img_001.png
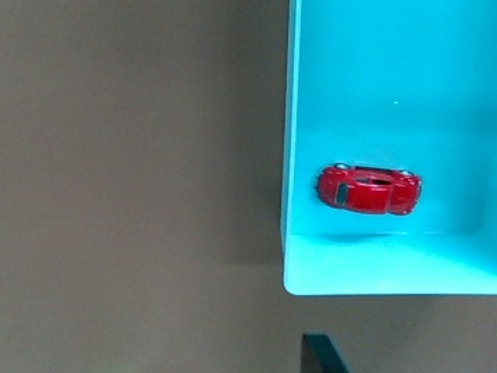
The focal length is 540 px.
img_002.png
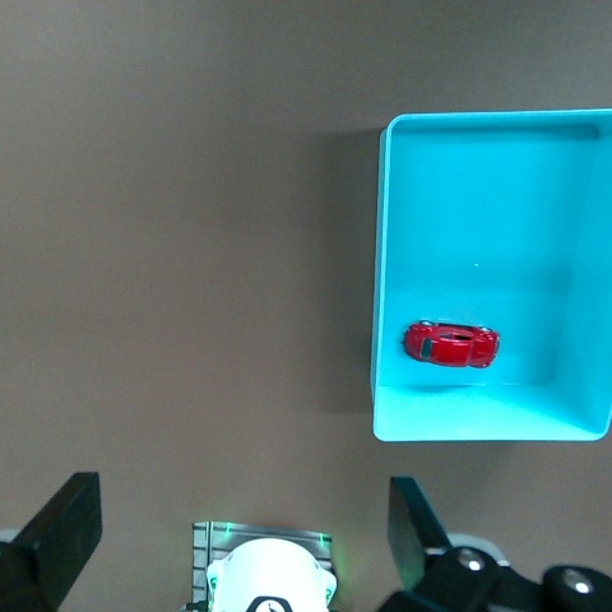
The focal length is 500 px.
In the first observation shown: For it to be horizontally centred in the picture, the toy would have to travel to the left.
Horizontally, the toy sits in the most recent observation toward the right.
